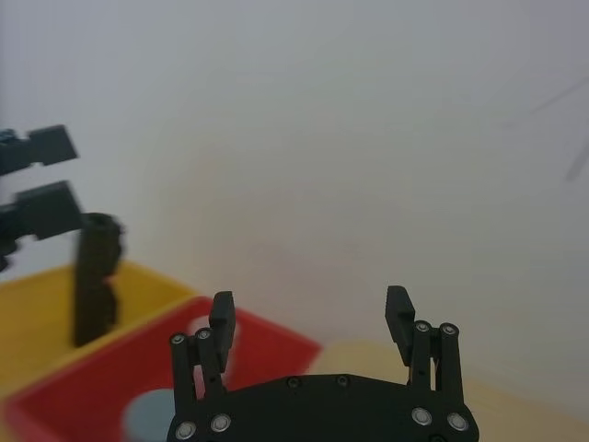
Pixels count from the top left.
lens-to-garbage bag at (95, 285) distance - 408 mm
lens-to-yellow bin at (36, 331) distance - 428 mm
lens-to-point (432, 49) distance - 383 mm
